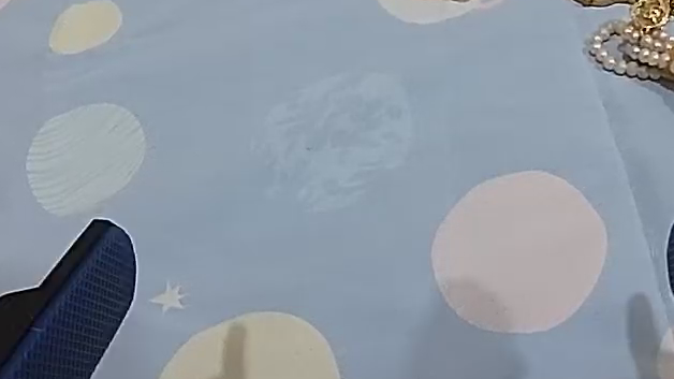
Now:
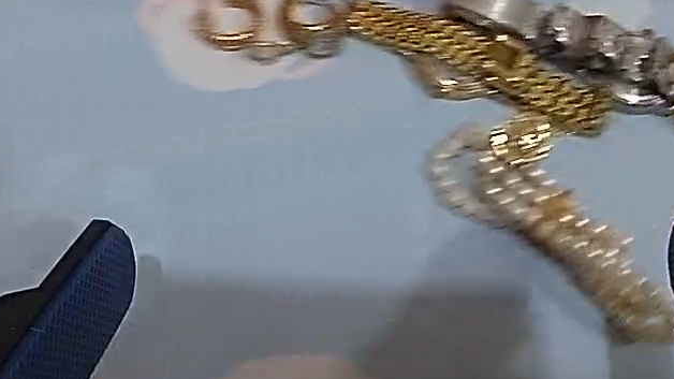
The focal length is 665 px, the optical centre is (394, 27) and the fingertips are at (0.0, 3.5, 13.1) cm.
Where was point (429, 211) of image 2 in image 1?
[594, 74]
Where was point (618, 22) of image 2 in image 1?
out of view
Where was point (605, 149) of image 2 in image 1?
out of view
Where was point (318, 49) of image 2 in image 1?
out of view
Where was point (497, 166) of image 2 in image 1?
[635, 34]
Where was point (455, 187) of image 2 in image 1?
[609, 56]
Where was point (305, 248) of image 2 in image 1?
[511, 107]
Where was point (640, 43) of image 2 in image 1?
out of view
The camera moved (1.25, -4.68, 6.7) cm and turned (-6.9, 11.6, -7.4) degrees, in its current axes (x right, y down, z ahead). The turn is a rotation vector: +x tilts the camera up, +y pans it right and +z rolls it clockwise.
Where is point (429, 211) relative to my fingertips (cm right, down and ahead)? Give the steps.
Same point in image 1: (594, 74)
Lens distortion: small
Without the rotation = (594, 74) rotated by (6.9, -11.6, 7.4) degrees = (451, 9)
Disparity in y = 9 - 211 = -202 px
Pixels from centre = 9 - 27 = -18 px
Depth = (focal length * move down - pixels from centre * move ahead) / disparity = (665 * (-4.68) - (-18) * 6.7) / (-202) = (-3112.2 - (-120.6)) / (-202) = -2991.6 / (-202) = 14.8 cm
Right of the camera = (x - centre x) * depth / focal length = (429 - 394) * 14.8 / 665 = 0.8 cm
Down from the camera = (y - centre y) * depth / focal length = (211 - 27) * 14.8 / 665 = 4.1 cm
From the fingertips = (right, down, depth) - fingertips = (0.8, 4.1, 14.8) - (0.0, 3.5, 13.1) = (0.8, 0.6, 1.7) cm
Between the fingers? maybe
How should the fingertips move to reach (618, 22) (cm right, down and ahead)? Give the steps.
Same point in image 1: out of view, so can't triangulate
Estimated depth ~ 18.2 cm
Right of the camera ~ 6.4 cm
Down from the camera ~ -0.2 cm
From the fingertips = (right, down, depth) - fingertips = (6.4, -0.2, 18.2) - (0.0, 3.5, 13.1) = (6.4, -3.7, 5.1) cm
Between the fingers? no
